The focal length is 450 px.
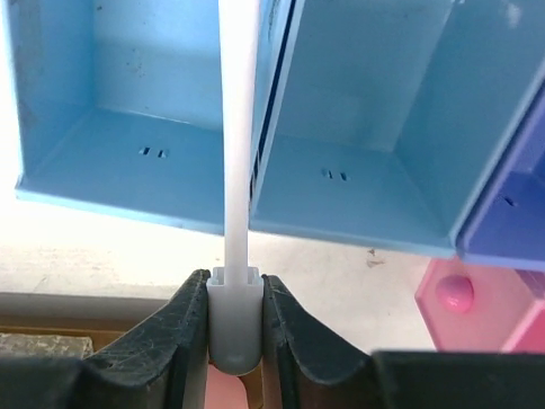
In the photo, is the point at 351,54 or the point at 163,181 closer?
the point at 163,181

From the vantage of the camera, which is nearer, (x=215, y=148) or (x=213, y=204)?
(x=213, y=204)

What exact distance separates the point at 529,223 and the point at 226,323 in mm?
139

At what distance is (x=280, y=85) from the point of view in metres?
0.126

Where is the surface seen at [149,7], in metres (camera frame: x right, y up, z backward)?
(-0.050, 0.079, -0.178)

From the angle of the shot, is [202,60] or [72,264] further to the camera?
[72,264]

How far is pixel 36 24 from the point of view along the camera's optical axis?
0.415 feet

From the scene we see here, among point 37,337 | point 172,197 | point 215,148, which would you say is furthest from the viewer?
point 37,337

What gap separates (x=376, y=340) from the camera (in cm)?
30.0

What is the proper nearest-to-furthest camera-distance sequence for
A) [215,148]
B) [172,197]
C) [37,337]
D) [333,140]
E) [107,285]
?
[172,197], [215,148], [333,140], [37,337], [107,285]

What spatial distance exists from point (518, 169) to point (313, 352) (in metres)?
0.196

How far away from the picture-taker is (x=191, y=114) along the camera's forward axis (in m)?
0.203

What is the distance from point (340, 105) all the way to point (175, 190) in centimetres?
9.0

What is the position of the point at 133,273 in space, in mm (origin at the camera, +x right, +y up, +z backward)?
(-82, -40, -254)

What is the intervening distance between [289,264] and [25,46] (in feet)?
0.579

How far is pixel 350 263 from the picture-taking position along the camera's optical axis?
261 millimetres

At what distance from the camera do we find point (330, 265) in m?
0.261

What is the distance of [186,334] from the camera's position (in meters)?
0.088

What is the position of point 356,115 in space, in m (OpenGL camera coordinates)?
(0.038, 0.040, -0.207)

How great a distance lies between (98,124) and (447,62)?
0.143 meters

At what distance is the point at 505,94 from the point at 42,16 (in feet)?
0.467

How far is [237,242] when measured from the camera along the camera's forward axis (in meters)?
0.124

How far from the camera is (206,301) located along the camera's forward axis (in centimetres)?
11.7
